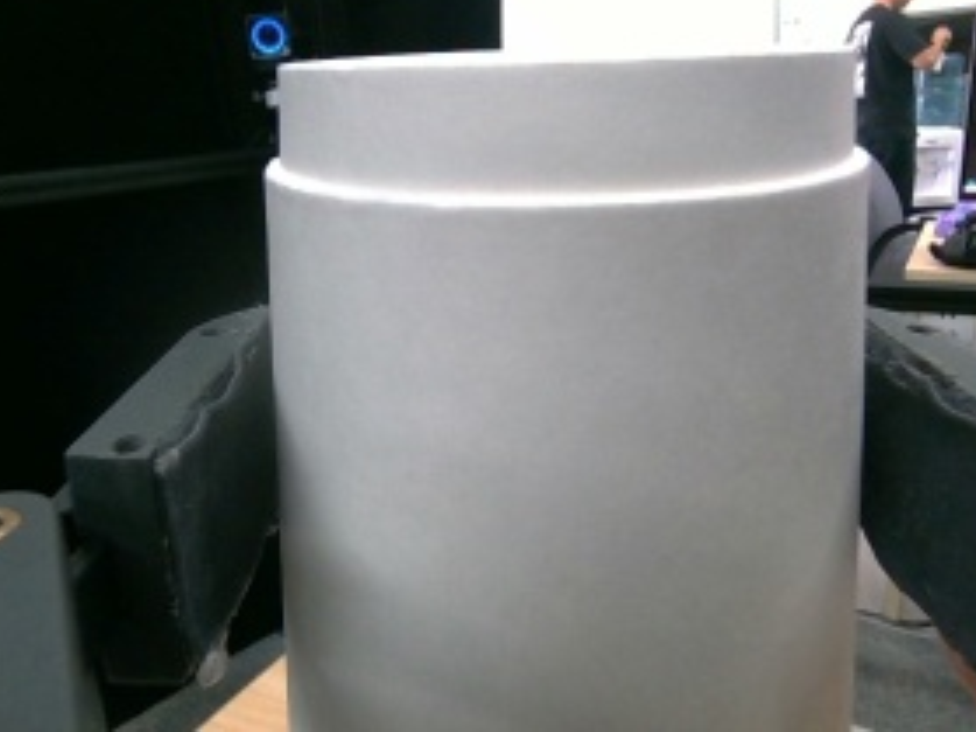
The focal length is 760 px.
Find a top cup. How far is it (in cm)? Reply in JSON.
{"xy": [568, 401], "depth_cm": 6.1}
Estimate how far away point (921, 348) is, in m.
0.082
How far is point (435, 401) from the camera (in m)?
0.064
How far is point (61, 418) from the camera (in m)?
1.074
